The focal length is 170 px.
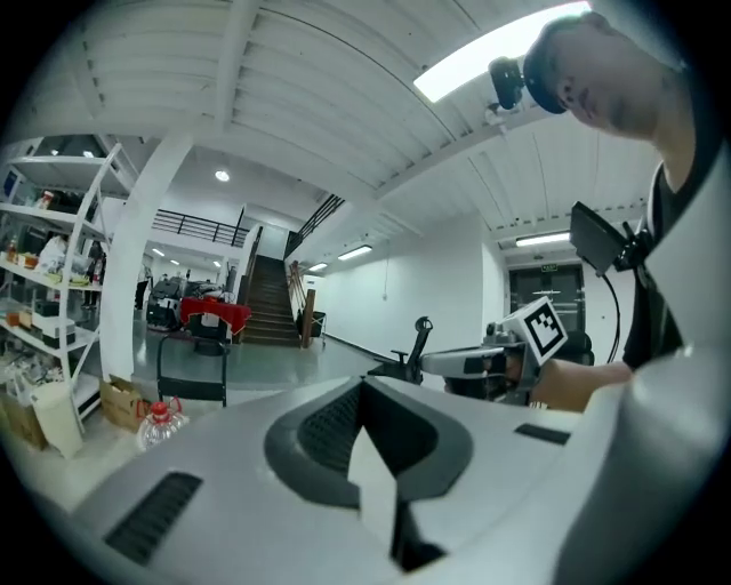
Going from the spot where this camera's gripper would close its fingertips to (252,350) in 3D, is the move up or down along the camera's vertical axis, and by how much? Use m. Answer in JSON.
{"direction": "down", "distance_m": 0.940}

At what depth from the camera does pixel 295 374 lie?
2.00 meters

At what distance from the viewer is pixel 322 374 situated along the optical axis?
2.16 m

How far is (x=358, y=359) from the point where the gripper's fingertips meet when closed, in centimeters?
331.1

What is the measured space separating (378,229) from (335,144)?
1.95 m

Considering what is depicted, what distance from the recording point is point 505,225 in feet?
7.77

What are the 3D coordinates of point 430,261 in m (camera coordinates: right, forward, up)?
(1.159, 2.824, 0.544)

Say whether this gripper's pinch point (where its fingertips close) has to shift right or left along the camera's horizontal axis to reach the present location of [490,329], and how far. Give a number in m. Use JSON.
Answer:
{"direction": "right", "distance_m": 0.186}

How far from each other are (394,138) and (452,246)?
1.78 metres

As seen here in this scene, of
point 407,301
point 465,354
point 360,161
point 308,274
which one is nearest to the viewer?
point 465,354

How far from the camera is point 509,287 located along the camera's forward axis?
3.65 metres

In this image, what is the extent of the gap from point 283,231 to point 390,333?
25.639 ft

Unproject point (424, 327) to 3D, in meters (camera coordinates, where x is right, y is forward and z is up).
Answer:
(0.655, 1.750, -0.367)

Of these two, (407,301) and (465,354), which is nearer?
(465,354)

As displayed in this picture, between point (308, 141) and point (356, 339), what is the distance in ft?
12.75

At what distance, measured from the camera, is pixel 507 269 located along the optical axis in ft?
11.82

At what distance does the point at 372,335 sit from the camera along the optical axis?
12.143ft

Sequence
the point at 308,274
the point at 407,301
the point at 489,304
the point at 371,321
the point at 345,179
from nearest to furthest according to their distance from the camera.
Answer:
1. the point at 345,179
2. the point at 489,304
3. the point at 407,301
4. the point at 371,321
5. the point at 308,274

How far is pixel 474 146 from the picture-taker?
1.08 meters

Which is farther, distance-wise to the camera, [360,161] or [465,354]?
[360,161]

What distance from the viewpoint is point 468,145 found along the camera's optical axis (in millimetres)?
1115

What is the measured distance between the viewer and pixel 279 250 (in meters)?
7.91

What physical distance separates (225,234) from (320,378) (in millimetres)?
7103

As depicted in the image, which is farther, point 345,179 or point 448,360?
point 345,179

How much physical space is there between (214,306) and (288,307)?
2637 mm

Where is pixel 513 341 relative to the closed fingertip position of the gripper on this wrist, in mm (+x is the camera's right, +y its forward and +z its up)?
(183, 64, -8)

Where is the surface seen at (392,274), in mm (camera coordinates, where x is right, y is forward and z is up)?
(617, 3516, 371)
